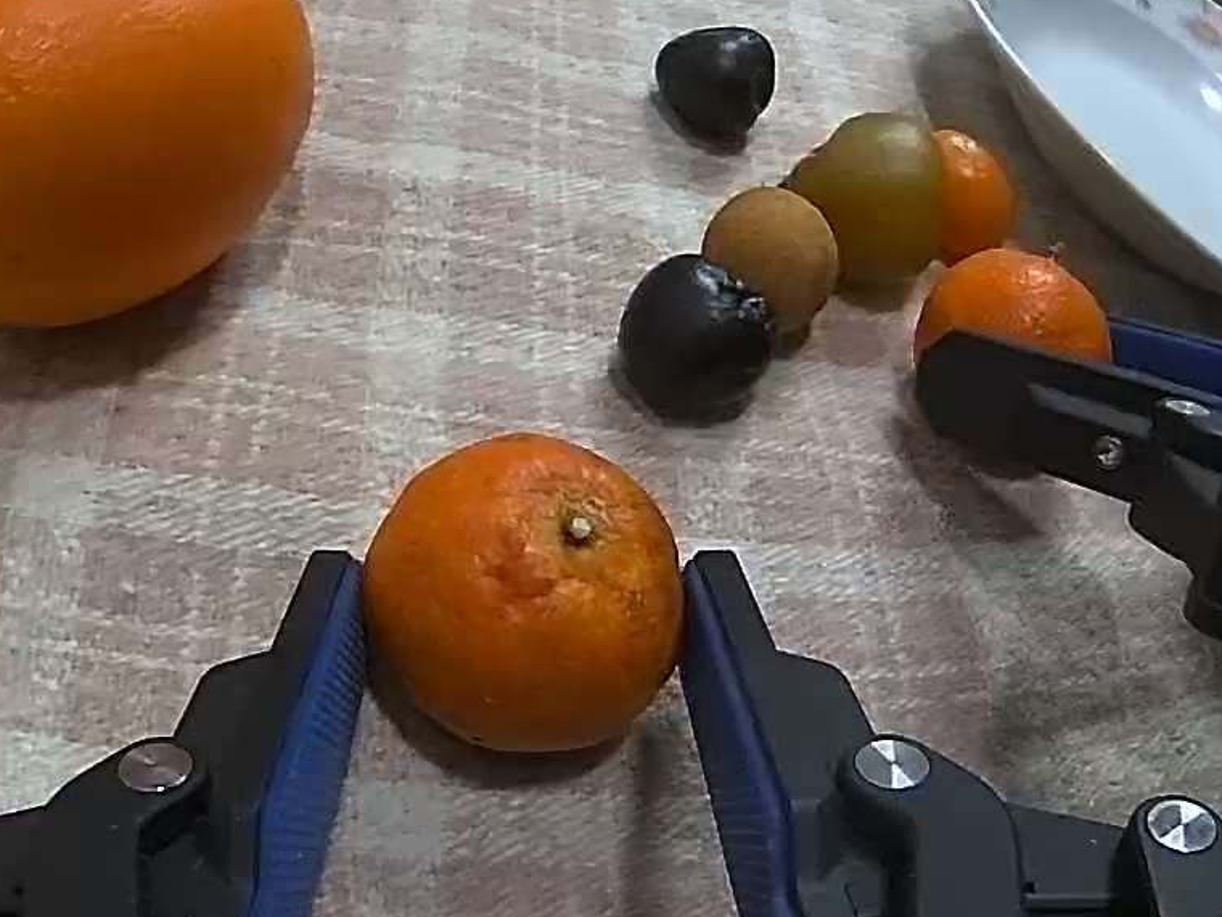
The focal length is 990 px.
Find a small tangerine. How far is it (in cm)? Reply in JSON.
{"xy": [524, 591], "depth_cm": 10.2}
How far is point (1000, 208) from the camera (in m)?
0.196
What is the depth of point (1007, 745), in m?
0.133
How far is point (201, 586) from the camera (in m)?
0.124
